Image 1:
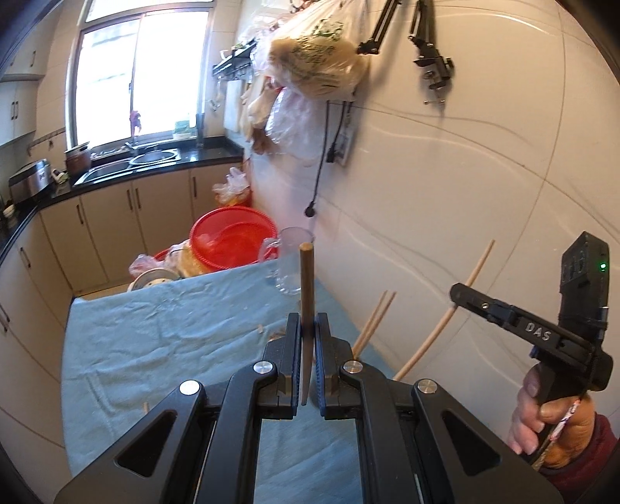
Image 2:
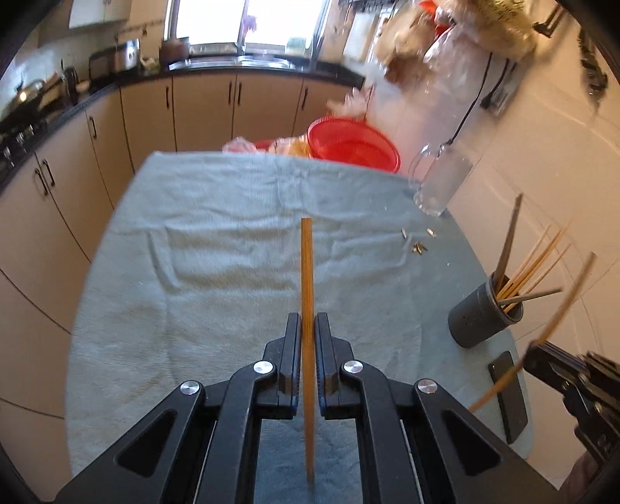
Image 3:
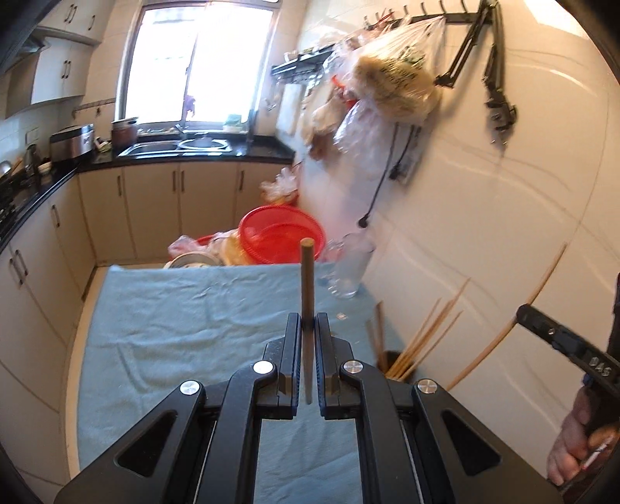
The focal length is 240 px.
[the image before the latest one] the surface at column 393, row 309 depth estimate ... 30.7 centimetres
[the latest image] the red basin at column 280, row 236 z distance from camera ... 103.8 centimetres
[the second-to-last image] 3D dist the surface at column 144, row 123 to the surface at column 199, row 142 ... 40.3 centimetres
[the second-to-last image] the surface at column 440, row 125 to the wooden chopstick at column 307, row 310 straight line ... 81.7 centimetres
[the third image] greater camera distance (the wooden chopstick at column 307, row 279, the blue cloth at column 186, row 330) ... the blue cloth
